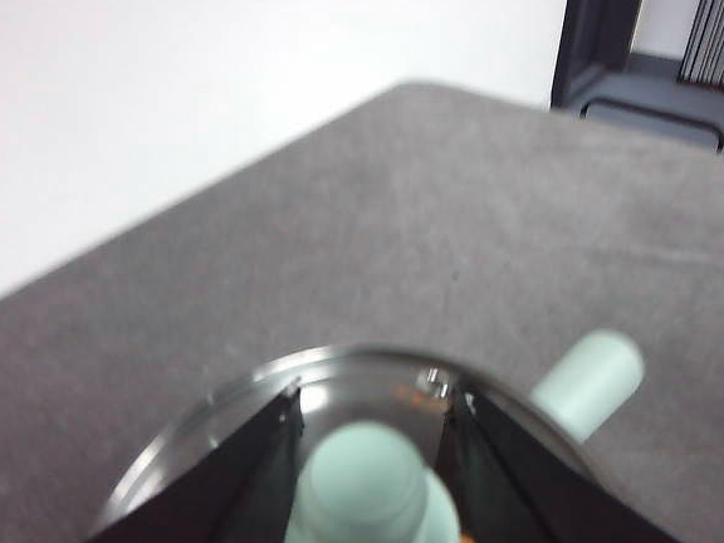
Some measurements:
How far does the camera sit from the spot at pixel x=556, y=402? about 9.2in
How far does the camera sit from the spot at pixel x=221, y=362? about 16.3in
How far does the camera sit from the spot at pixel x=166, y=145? about 21.7in
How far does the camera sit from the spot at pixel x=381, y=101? about 30.5in
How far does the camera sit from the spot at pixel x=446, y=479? about 8.2in
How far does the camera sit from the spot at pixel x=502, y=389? about 8.3in
